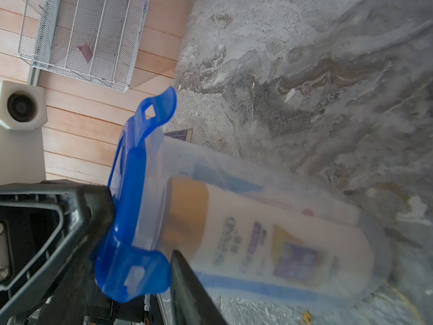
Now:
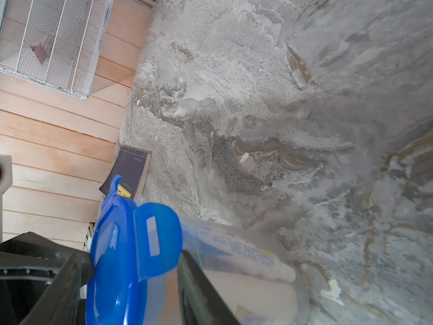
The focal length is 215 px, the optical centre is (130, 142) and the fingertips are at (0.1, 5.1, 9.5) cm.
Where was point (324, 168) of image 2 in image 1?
[393, 66]
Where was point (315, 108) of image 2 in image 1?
[377, 2]
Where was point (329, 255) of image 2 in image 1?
[407, 167]
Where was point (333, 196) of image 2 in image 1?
[408, 93]
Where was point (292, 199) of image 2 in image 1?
[352, 117]
